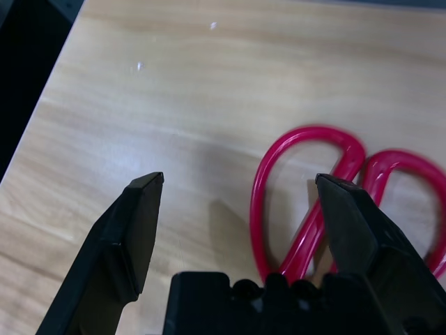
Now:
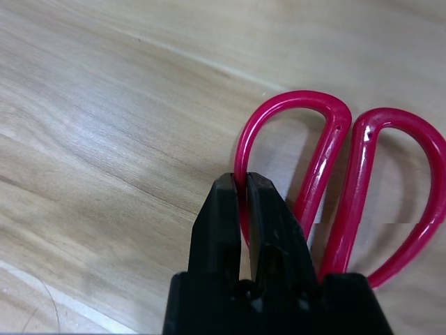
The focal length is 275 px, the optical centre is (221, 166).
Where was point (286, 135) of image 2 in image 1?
hidden
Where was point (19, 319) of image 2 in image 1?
out of view
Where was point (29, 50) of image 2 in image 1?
[79, 158]
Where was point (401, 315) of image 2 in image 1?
out of view
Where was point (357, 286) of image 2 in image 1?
on the gripper
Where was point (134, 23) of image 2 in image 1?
[167, 119]
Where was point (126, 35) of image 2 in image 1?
[161, 132]
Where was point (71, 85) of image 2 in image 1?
[117, 187]
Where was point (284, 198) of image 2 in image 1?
hidden
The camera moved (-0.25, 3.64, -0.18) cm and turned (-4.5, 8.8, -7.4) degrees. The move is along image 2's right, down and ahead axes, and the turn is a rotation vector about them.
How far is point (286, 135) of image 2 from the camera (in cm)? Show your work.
In image 1: hidden, so can't triangulate
Depth ~ 14.1 cm
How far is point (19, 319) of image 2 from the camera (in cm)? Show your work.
In image 1: out of view, so can't triangulate
Depth ~ 13.1 cm
